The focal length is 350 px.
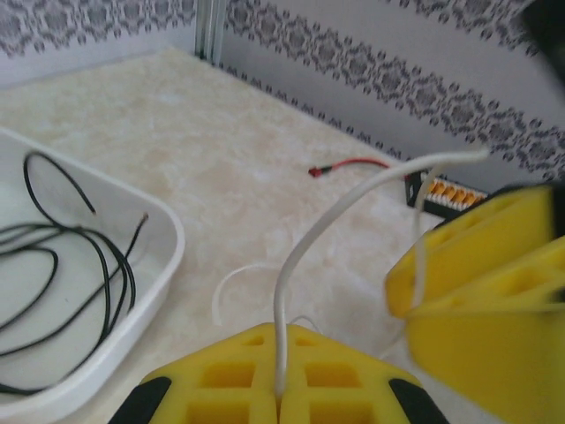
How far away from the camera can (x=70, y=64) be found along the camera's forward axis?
0.48 m

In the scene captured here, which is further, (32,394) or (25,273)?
(25,273)

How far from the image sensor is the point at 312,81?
2.022 ft

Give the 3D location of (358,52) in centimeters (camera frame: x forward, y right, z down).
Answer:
(55.1, 13.1, -25.9)

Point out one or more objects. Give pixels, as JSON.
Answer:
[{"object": "white cable", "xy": [335, 208]}]

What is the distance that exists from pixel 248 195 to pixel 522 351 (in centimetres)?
33.4

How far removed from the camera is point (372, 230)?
0.39 meters

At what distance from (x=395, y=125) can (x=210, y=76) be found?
1.050 feet

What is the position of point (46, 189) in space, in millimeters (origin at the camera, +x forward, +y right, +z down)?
(297, -199, -22)

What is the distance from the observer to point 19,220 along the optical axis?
295 mm

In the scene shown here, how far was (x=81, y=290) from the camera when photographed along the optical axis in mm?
265

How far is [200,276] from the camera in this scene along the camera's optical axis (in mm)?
301

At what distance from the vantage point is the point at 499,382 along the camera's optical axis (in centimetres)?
7.4

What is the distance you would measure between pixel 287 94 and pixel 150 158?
1.144ft

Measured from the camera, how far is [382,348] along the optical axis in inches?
11.47

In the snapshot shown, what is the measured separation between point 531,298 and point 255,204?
0.32 meters

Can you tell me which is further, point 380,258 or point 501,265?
point 380,258
